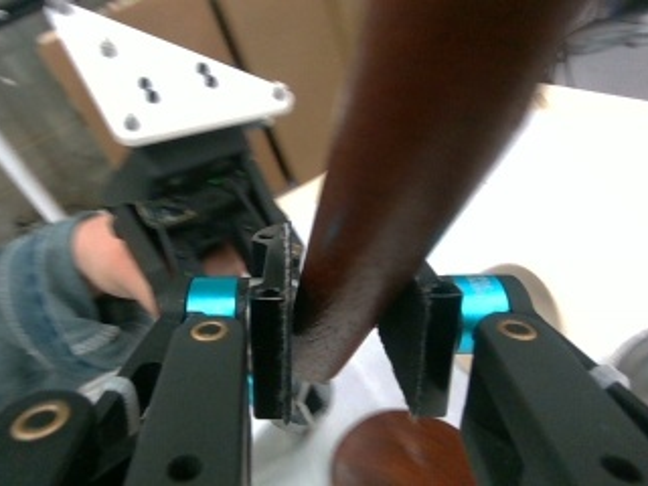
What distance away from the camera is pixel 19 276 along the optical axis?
0.961 feet

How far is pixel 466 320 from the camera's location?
0.083 meters

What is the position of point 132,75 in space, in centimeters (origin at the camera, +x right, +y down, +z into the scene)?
(-6.9, -6.0, 15.4)

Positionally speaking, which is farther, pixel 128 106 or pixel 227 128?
pixel 227 128

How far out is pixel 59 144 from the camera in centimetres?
231.7

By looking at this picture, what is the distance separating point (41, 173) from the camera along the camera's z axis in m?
2.341

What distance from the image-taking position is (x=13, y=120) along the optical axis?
2181mm

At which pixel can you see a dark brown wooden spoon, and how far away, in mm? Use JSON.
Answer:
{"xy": [426, 152], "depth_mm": 57}

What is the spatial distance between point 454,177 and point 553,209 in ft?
1.214

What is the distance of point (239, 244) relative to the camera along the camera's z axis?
20.9cm

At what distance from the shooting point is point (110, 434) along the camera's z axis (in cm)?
5.9

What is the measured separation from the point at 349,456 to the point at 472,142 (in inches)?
9.59

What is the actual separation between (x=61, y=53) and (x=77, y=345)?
5.188 ft

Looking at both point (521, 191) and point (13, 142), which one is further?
point (13, 142)

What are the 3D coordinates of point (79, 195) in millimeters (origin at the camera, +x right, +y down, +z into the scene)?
(-1432, -280, 2474)

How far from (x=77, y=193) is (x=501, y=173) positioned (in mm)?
2588

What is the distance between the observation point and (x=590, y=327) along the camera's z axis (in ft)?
0.951

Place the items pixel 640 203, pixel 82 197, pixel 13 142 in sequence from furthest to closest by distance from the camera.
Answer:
pixel 82 197
pixel 13 142
pixel 640 203
